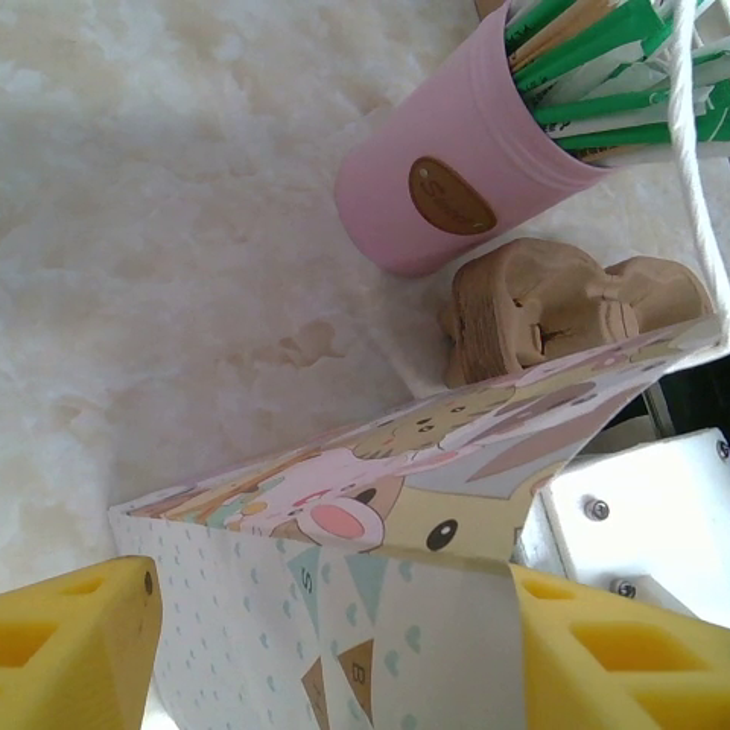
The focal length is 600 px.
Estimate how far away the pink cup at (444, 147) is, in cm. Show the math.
Real size ≈ 9.5 cm
Edges: (411, 94), (498, 236)
Size in the image = √((498 - 411)² + (236 - 94)²) = 167 px
Distance = focal length × real size / size in the image = 600 × 9.5 / 167 = 34.1 cm
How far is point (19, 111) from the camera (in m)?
0.322
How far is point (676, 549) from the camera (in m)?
0.153
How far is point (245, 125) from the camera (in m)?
0.387
